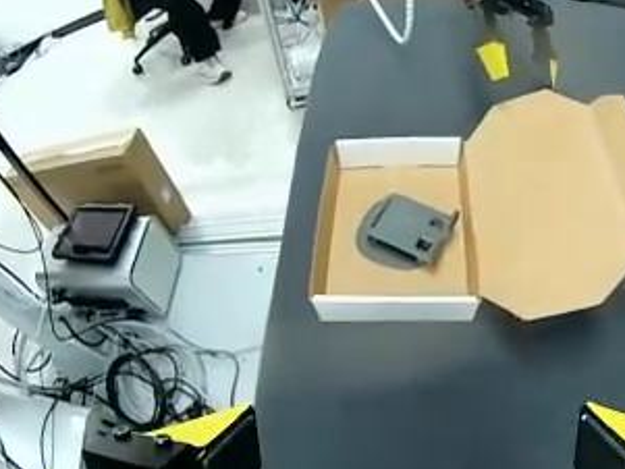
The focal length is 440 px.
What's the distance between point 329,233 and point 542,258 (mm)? 216 millimetres
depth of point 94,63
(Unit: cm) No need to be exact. 286 centimetres
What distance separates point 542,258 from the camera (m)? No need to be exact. 0.32 metres
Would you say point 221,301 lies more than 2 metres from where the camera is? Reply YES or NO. NO
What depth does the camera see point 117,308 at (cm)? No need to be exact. 121 centimetres
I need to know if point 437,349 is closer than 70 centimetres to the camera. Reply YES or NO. YES
